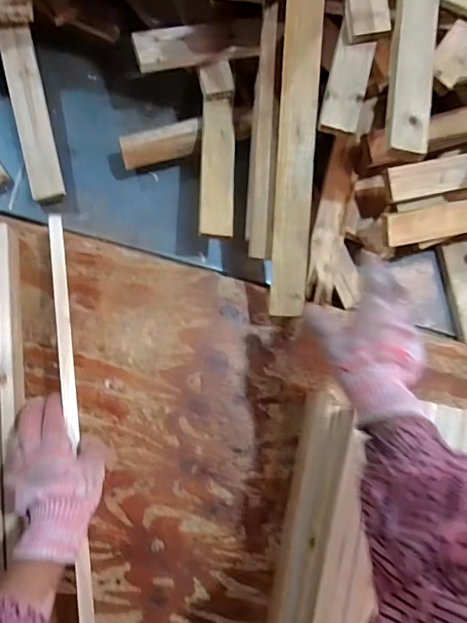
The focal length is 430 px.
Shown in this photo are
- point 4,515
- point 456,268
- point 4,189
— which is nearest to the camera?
point 4,515

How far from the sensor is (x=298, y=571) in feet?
1.583

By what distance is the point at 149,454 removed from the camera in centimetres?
51.2

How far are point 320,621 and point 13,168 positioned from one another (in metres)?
0.647

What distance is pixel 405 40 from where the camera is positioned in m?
0.514

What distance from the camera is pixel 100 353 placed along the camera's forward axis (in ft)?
1.721

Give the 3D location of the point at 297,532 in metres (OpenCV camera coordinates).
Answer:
(0.074, 0.263, 0.498)

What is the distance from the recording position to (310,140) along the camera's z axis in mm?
519

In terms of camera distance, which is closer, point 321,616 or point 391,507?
point 391,507

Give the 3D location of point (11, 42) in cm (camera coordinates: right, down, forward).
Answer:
(-28.0, -33.3, 55.6)

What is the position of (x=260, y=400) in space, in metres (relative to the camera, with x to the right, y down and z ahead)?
(0.032, 0.114, 0.546)

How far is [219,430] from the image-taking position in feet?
1.735

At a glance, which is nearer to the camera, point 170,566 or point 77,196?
point 170,566

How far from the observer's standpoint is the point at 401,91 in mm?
498

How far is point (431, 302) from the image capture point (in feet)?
2.114

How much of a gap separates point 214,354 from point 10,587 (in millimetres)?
325

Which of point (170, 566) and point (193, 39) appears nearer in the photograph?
point (170, 566)

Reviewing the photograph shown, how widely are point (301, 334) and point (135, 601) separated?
0.384 m

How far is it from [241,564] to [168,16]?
71.4 centimetres

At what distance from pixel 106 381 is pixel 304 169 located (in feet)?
1.117

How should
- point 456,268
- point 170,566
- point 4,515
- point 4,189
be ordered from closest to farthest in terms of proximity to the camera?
point 4,515, point 170,566, point 4,189, point 456,268

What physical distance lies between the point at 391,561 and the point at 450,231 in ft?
1.364

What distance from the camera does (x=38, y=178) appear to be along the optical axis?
540 mm
